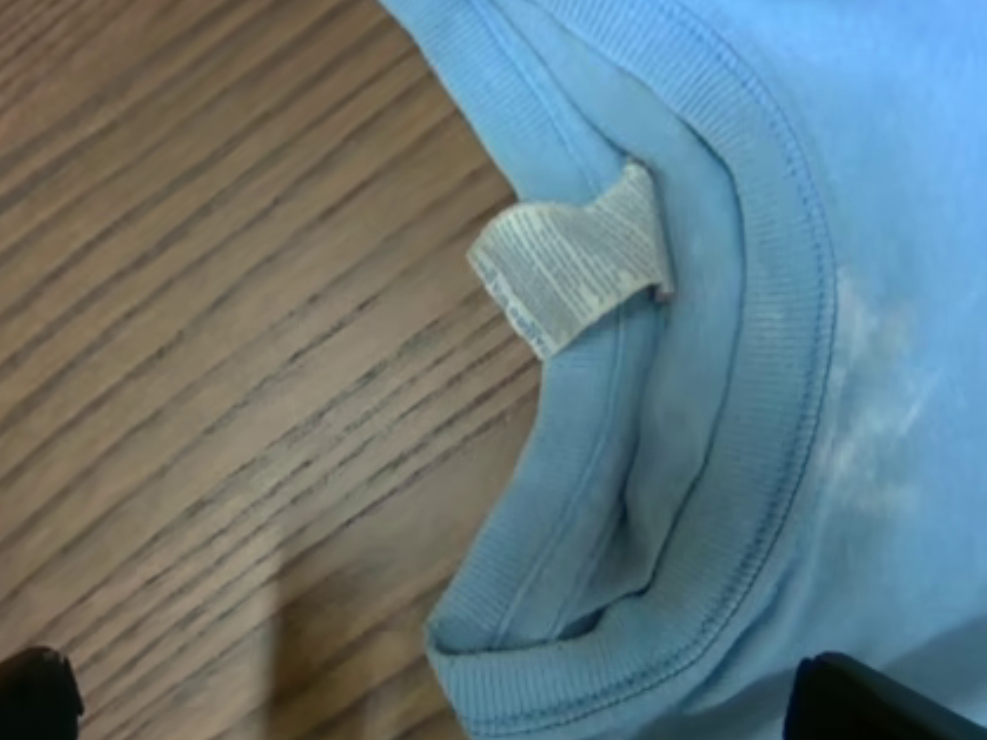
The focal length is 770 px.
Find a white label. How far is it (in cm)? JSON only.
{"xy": [566, 260], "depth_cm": 14.2}
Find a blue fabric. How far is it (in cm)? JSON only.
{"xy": [858, 453], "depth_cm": 14.0}
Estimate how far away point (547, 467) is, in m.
0.148
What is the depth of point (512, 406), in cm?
15.2
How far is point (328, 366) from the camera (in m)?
0.156
